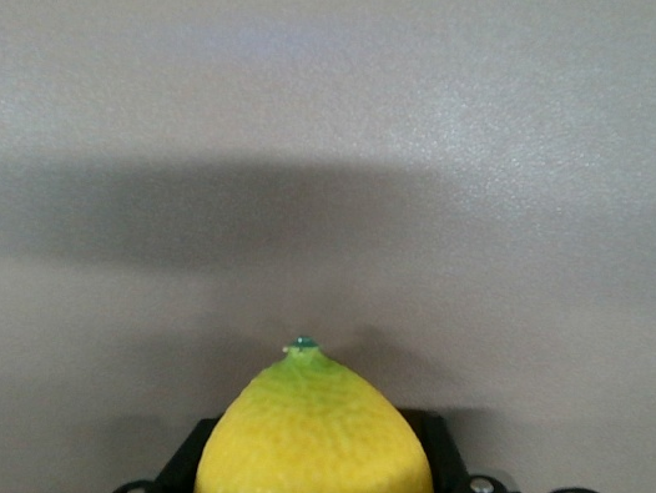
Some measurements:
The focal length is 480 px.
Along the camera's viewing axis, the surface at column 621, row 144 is 0.13 metres out.
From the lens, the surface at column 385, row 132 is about 0.14 metres away.
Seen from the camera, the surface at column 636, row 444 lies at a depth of 0.14 metres.
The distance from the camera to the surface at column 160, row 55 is 0.14 metres.
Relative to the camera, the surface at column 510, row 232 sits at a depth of 0.14 metres.
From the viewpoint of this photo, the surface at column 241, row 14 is 0.14 metres away.
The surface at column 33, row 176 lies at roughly 0.15 metres from the camera.
